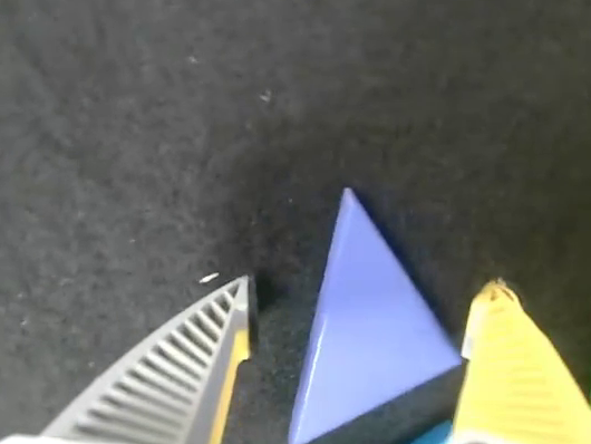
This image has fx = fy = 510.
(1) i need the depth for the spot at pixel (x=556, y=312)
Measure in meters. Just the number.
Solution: 0.122
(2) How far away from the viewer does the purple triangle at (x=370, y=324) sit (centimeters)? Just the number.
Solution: 11.9
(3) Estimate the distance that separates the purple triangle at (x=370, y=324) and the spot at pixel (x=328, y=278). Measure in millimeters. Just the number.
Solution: 15
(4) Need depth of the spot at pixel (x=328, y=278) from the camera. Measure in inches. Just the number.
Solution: 4.6
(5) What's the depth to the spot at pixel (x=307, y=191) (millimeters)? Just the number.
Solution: 114
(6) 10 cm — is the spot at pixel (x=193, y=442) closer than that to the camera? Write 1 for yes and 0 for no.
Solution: 1
